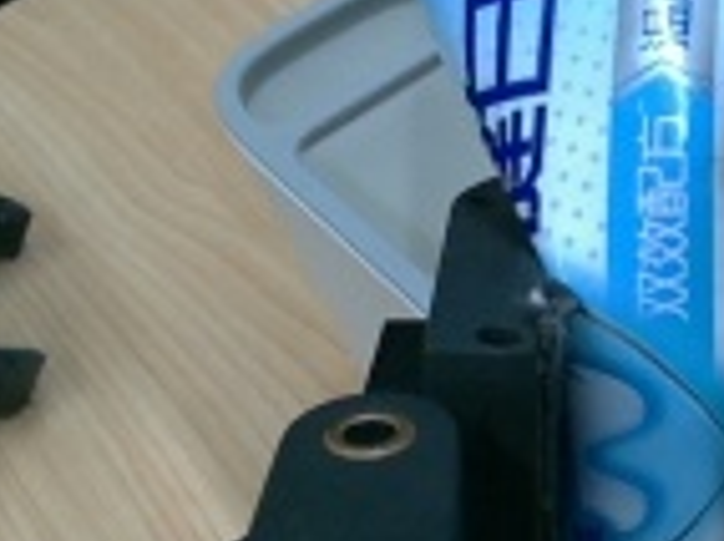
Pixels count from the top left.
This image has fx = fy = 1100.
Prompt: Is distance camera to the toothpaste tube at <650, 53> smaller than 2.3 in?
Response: No

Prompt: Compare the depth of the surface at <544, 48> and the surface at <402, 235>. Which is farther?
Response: The surface at <402, 235>

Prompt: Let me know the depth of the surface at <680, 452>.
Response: Approx. 3.2 in

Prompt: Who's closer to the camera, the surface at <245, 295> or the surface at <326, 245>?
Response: The surface at <326, 245>

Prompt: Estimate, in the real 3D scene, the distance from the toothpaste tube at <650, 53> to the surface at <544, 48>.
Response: Approx. 0.3 in

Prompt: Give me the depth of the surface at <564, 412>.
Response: Approx. 3.3 in

